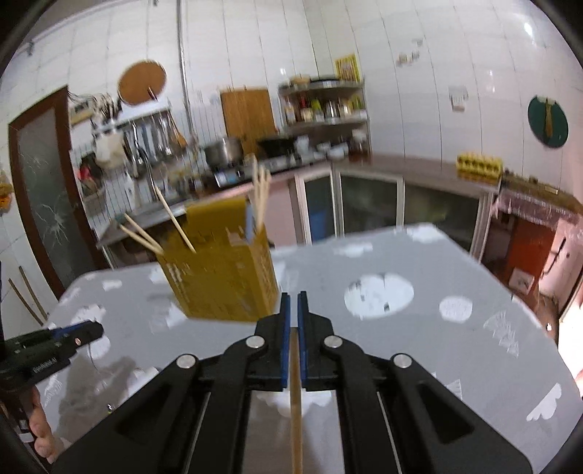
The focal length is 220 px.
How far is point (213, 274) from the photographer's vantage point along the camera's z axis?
0.914 feet

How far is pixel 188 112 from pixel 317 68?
4.599 feet

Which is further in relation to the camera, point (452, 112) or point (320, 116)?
point (320, 116)

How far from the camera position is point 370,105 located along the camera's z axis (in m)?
1.595

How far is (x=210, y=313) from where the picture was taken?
318mm

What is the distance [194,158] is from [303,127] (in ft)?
3.288

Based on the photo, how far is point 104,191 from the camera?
1125 mm

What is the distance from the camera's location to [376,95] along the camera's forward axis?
1.504 metres

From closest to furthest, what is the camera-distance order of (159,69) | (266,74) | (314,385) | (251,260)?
(314,385) < (251,260) < (159,69) < (266,74)

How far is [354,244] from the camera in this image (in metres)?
0.460

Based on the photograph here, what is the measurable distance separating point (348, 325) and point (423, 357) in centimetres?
11.4

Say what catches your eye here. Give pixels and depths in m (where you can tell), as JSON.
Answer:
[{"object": "single wooden chopstick", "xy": [296, 408]}, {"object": "holder", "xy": [222, 276], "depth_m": 0.279}]

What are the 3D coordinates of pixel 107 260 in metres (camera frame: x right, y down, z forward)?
(-1.369, 0.156, 1.244)

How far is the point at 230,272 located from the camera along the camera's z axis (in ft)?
0.900

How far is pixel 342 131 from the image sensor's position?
1.894 meters

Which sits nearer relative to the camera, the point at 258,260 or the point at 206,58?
the point at 258,260

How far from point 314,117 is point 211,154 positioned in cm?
96.6

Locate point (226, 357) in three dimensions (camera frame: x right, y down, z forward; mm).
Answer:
(-24, 42, 70)
